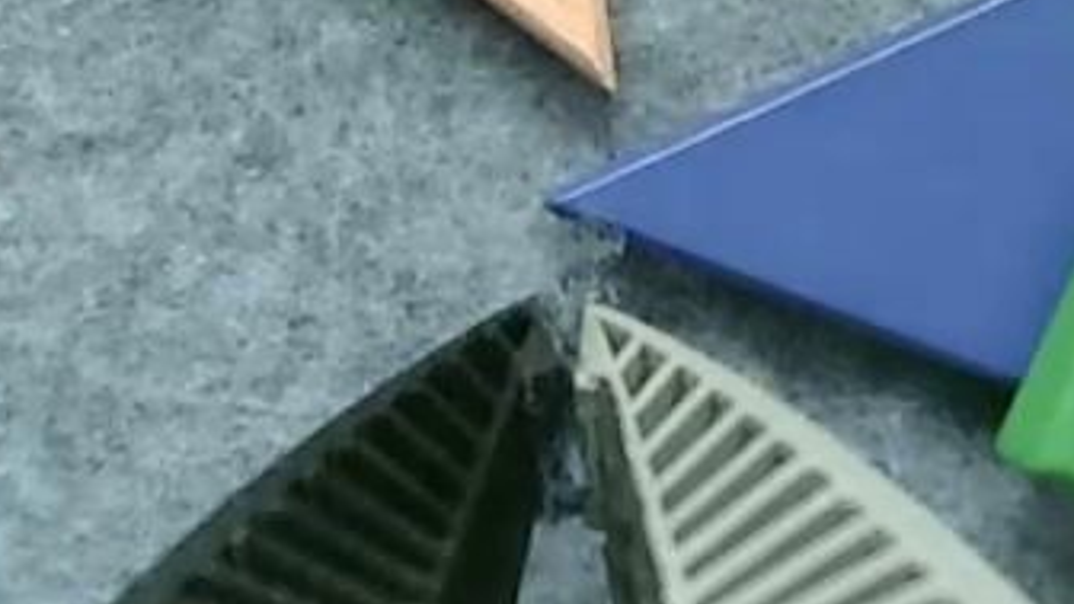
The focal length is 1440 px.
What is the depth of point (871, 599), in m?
0.090
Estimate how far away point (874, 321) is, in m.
0.126
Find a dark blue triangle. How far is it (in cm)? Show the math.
Position in the image: (915, 186)
Opposite edges: (887, 42), (1031, 356)
Size in the image = sqrt((1031 - 887)**2 + (356 - 42)**2) = 345 px
Actual size ~ 3.0 cm
Depth = focal length * actual size / size in the image = 1440 * 3.0 / 345 = 12.5 cm
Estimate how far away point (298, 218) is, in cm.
14.0
